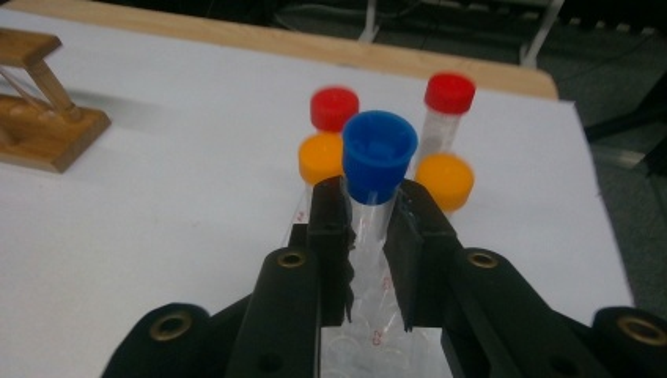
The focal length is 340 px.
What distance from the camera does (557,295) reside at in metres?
0.221

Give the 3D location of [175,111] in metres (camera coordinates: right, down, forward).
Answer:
(-0.155, -0.076, 0.336)

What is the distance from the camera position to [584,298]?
0.721ft

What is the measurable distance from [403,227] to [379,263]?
1.5cm

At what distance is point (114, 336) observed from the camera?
201 mm

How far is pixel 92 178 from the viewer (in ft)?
0.916

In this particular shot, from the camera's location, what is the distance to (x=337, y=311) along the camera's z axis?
80 millimetres

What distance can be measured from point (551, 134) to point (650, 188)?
1.125 m

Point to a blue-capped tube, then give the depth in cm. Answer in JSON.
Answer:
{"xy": [376, 169], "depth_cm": 6.3}

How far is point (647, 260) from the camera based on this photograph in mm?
932

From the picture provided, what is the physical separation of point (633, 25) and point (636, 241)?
1.363 meters

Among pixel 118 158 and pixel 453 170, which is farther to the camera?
pixel 118 158

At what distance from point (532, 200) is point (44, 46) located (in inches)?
15.27

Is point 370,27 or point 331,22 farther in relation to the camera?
point 331,22

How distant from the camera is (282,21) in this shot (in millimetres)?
1776

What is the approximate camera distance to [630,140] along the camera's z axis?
120.7 cm

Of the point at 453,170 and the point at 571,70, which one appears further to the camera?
the point at 571,70

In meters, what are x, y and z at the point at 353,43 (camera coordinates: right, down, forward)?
(0.028, -0.198, 0.465)
